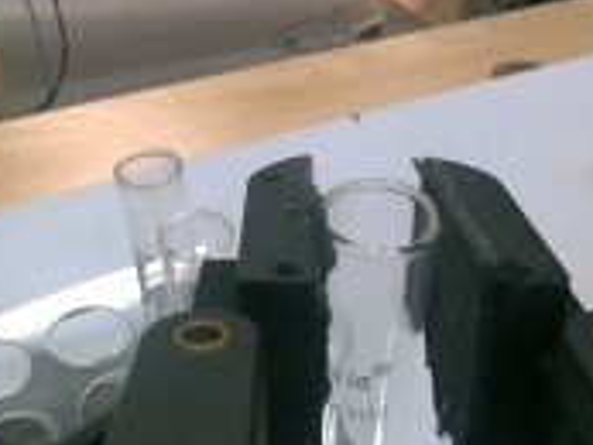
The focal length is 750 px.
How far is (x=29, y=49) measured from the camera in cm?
170.3

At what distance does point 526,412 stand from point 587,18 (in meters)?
0.54

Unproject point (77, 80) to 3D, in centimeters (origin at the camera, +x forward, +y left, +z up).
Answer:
(173.1, 51.4, 33.3)

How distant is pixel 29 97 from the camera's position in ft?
5.51

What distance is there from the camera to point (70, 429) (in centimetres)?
15.5

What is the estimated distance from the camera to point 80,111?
0.42 m

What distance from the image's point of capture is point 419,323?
0.10m

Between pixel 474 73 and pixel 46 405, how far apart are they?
1.278 feet

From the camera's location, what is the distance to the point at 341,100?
1.466 feet

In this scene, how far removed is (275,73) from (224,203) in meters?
0.16

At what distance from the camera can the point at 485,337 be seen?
0.08m

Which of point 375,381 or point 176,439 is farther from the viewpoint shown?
point 375,381

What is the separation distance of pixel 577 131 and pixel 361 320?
13.31 inches

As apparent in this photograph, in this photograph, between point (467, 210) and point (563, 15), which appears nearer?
point (467, 210)

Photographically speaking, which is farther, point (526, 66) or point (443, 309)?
point (526, 66)

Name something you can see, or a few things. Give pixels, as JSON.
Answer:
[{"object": "glass tube", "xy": [375, 316]}]

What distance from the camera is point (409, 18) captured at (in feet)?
6.77

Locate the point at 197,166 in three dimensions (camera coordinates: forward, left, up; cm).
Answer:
(35.4, 4.7, 2.7)
